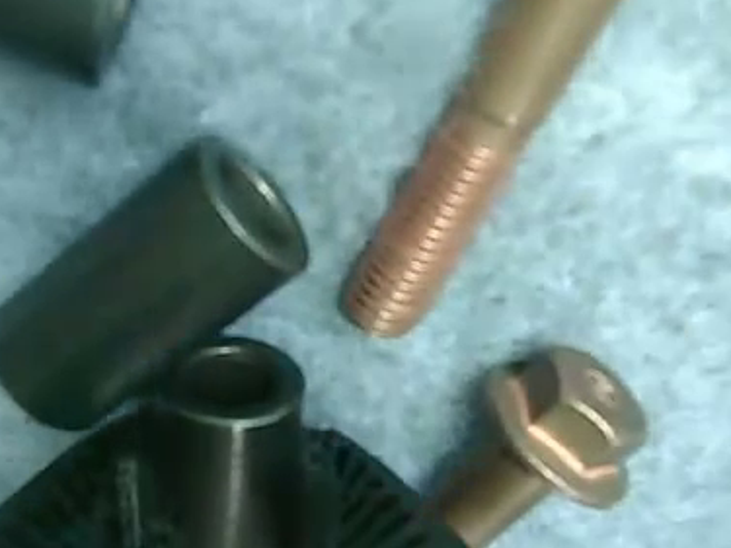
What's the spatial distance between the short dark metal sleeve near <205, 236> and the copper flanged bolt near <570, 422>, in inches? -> 1.9 in
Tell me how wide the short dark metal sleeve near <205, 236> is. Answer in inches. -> About 0.6 in, judging by the image.
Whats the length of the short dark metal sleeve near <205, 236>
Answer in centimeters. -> I'd say 3.8 cm.
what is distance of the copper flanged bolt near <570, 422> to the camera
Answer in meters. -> I'd say 0.102 m.
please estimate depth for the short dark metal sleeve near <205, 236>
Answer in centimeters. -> The depth is 8.7 cm.
